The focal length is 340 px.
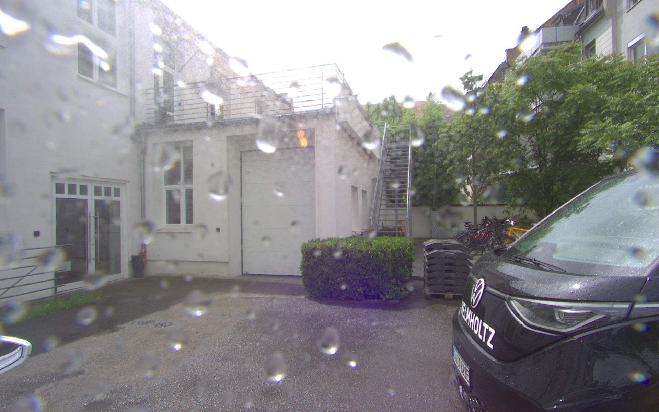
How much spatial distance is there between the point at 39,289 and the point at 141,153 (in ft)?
13.5

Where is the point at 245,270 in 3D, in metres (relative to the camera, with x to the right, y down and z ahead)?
(-2.39, 1.59, 9.53)

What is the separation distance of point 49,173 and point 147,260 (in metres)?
3.25

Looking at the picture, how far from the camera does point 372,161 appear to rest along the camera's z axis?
44.9ft

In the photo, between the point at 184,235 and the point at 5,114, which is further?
the point at 184,235

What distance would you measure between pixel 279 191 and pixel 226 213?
150 cm

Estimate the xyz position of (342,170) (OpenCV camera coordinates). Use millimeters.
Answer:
(314, -1040, 8697)

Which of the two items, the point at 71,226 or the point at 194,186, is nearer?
the point at 194,186

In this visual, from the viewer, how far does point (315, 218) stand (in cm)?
898

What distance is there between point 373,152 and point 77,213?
983 cm

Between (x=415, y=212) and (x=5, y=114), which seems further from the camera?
(x=415, y=212)

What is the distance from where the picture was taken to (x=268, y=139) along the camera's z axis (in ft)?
30.4

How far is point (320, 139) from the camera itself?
8215 mm

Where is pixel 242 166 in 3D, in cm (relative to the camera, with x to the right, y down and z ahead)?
(-246, -126, 952)

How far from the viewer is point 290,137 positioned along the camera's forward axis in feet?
29.8

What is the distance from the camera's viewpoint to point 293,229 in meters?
9.15

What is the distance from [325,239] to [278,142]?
3.34 m

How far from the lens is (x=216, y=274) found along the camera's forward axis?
9.00 m

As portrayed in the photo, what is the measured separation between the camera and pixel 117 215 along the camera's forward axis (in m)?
9.68

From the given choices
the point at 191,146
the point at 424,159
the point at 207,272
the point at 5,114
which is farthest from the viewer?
the point at 424,159

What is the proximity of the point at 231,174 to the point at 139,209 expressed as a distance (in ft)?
9.64

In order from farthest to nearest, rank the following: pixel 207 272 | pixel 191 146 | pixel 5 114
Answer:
pixel 191 146 → pixel 207 272 → pixel 5 114

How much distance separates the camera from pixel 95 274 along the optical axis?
27.6 ft
